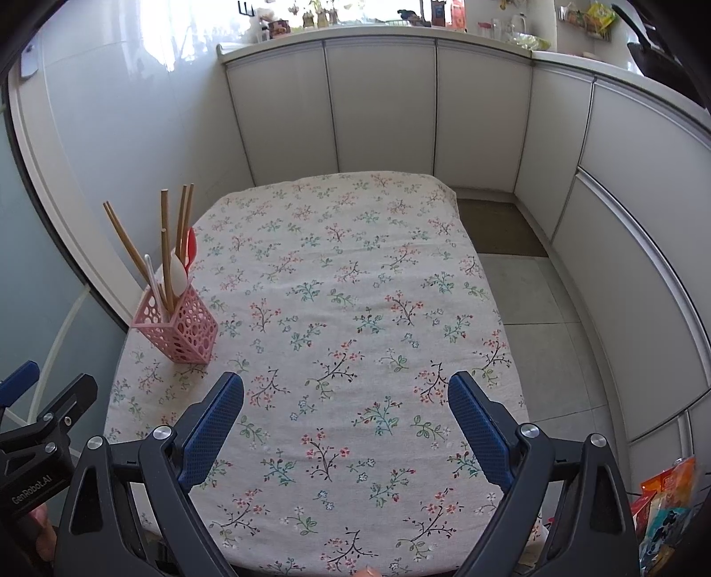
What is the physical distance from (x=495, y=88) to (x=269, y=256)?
103.8 cm

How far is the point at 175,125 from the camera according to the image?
1.866ft

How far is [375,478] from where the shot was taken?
0.780ft

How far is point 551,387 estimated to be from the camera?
55.2cm

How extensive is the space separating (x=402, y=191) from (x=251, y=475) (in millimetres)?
605

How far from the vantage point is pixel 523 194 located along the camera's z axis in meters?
0.950

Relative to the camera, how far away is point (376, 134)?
0.928 metres

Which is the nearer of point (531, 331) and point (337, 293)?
point (337, 293)

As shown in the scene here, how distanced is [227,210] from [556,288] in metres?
1.074

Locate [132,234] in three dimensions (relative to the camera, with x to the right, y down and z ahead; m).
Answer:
(-0.525, -0.160, 0.500)

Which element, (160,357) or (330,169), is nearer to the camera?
(160,357)

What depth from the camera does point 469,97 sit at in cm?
74.9

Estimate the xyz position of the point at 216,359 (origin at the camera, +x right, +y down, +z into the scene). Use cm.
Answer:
(-18.2, 8.4, 34.4)

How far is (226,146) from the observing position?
2.850 feet

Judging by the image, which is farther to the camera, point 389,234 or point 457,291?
point 389,234

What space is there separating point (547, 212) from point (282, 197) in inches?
36.64

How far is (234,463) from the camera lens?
252 millimetres
